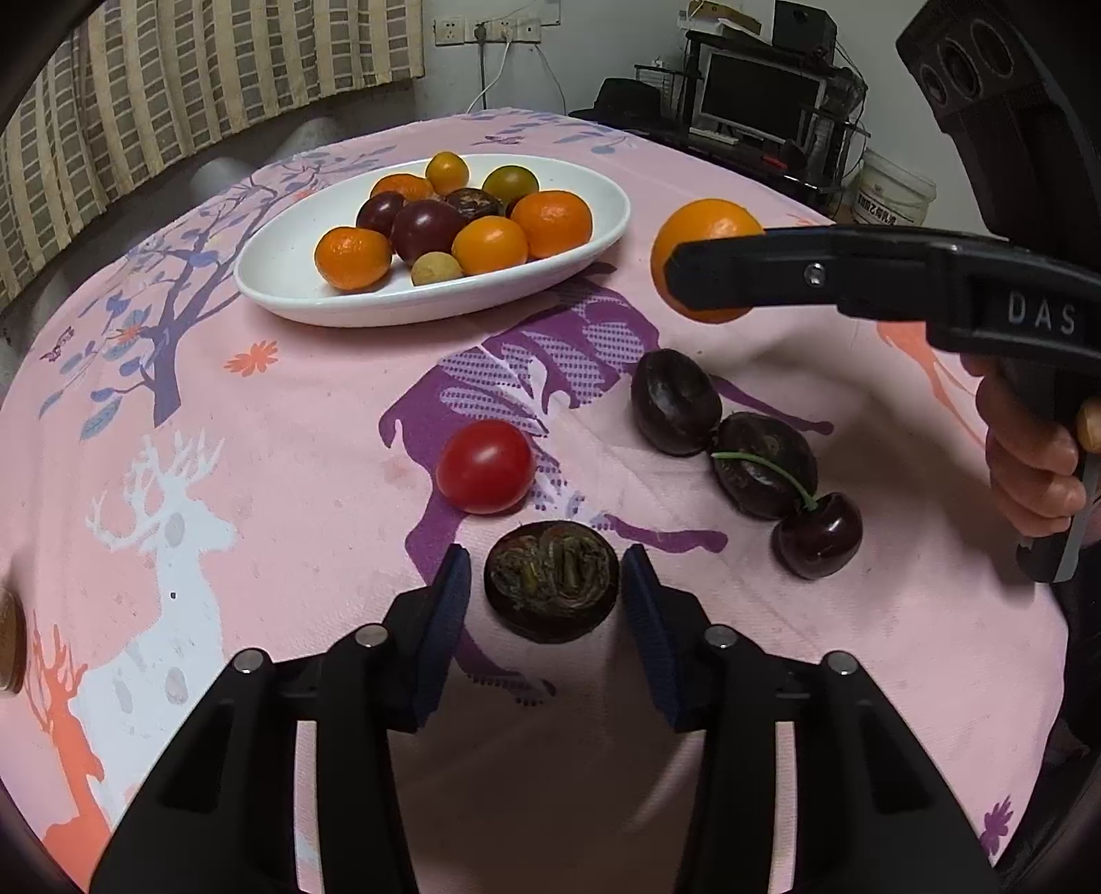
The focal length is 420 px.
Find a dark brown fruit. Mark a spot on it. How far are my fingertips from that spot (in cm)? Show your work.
Where the fingertips would meet: at (544, 563), depth ≈ 13.1 cm
Dark brown fruit: at (552, 575), depth ≈ 10.7 cm
Forward = object depth - fingertip depth = 10.7 - 13.1 = -2.4 cm
Right of the fingertips ≈ 0.2 cm
Down from the fingertips ≈ -0.3 cm
Distance = sqrt(forward^2 + right^2 + down^2) = sqrt((-2.4)^2 + 0.2^2 + (-0.3)^2) = 2.4 cm
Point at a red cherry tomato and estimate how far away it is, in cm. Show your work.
Position in the image: (487, 463)
Edges: (464, 511), (509, 423)
Size in the image = sqrt((509 - 464)^2 + (511 - 423)^2) = 99 px
True size ≈ 3.0 cm
Distance = focal length * true size / size in the image = 420 * 3.0 / 99 = 12.7 cm
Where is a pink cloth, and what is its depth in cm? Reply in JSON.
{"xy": [215, 473], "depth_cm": 14.2}
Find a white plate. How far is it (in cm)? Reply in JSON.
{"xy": [276, 274], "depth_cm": 21.7}
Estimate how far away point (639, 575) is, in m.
0.102
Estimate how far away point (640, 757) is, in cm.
9.1
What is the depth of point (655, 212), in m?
0.285
